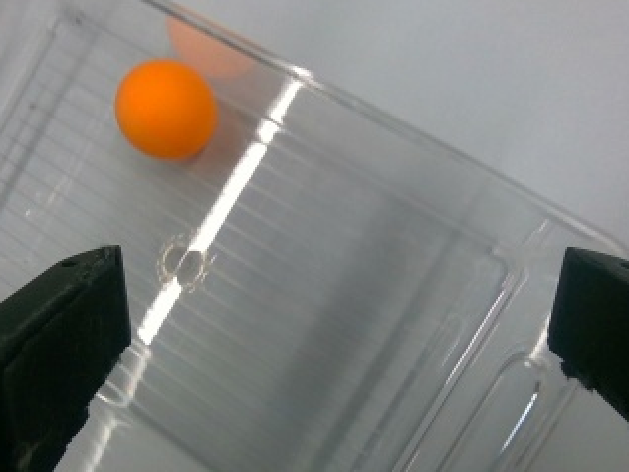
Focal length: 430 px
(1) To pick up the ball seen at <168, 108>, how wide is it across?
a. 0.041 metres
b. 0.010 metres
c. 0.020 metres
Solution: a
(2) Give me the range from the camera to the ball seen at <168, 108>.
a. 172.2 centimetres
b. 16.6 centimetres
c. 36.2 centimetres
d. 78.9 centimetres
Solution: b
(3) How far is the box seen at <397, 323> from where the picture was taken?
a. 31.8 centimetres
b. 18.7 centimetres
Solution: b
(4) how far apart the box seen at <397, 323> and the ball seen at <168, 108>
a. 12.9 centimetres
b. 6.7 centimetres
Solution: a
